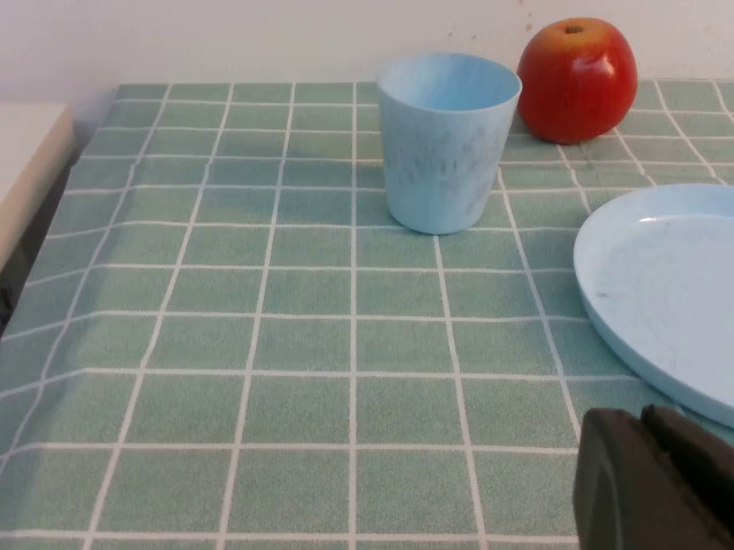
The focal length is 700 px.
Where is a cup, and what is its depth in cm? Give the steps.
Position in the image: (447, 172)
Opposite edges: (449, 53), (449, 232)
Span in pixels = 232 - 53 = 179 px
Actual span ≈ 10.8 cm
Distance = focal length * actual span / span in pixels = 700 * 10.8 / 179 = 42.2 cm
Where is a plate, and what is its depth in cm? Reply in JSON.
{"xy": [654, 252], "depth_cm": 41.1}
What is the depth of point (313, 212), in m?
0.447
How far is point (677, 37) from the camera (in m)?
0.589
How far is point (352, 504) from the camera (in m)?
0.284
